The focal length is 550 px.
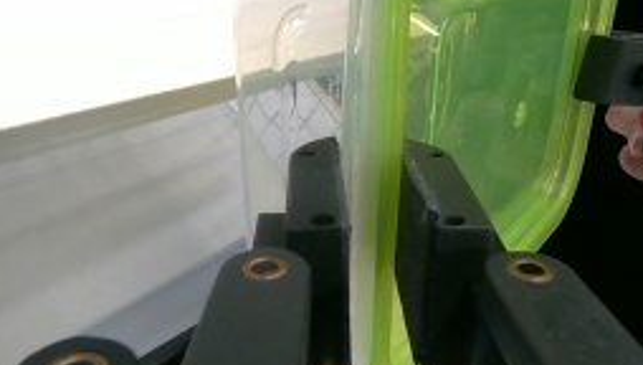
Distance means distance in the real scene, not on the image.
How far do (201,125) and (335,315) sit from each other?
1.281ft

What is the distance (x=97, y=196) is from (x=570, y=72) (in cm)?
29.3

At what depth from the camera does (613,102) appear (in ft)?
0.680

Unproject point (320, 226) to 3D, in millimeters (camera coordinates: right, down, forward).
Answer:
(0, 7, 82)

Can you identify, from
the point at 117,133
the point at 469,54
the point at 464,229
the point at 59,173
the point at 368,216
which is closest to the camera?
the point at 464,229

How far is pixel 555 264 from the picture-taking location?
77 mm

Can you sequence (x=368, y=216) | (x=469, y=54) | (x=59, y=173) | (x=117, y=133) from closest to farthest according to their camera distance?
(x=368, y=216) → (x=469, y=54) → (x=59, y=173) → (x=117, y=133)

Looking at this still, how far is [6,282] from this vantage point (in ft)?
0.994

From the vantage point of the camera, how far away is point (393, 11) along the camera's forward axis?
0.313 feet

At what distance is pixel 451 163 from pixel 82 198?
31.1cm

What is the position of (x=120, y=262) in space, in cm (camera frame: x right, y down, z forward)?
(-12.7, 5.0, 34.7)

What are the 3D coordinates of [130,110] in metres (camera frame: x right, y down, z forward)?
(-0.142, -0.054, 0.413)

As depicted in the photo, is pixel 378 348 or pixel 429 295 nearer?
pixel 429 295

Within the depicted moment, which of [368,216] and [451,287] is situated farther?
[368,216]

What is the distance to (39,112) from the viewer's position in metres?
0.365

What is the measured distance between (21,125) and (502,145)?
302mm

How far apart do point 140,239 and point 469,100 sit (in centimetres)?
25.0

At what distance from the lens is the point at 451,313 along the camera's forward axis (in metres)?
0.085

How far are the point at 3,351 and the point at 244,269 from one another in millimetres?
268

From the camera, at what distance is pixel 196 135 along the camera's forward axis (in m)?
0.445

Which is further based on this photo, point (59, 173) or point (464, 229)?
point (59, 173)

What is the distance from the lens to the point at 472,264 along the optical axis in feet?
0.269

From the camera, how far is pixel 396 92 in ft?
0.325
